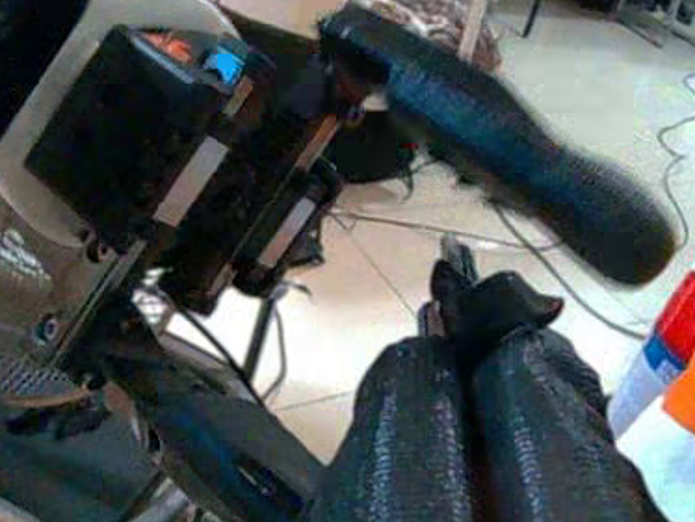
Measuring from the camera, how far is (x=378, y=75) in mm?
128

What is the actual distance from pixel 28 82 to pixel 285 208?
2.32 inches

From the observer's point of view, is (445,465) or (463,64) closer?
(445,465)

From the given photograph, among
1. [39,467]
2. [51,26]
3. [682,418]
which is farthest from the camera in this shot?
[39,467]

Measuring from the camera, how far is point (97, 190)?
141 mm

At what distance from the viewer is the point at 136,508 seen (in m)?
0.612

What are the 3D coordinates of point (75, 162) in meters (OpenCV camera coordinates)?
(-0.049, -0.018, 0.141)

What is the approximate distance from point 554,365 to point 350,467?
2.9cm

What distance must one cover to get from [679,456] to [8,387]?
481mm

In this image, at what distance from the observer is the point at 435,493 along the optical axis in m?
0.061

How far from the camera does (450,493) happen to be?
62 millimetres

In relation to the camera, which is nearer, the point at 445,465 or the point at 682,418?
the point at 445,465

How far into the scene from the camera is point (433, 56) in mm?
122

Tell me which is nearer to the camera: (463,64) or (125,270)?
(463,64)

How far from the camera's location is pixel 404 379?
76mm

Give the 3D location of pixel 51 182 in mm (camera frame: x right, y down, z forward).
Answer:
(-54, -14, 142)

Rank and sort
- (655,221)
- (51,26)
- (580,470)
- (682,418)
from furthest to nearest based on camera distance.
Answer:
(682,418) > (51,26) > (655,221) > (580,470)

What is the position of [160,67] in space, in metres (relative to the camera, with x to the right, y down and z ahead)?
(-0.033, -0.034, 0.135)

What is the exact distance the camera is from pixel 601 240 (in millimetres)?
104

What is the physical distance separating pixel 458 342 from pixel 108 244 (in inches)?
3.15

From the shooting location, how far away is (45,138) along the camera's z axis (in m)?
0.142

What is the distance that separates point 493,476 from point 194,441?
83mm
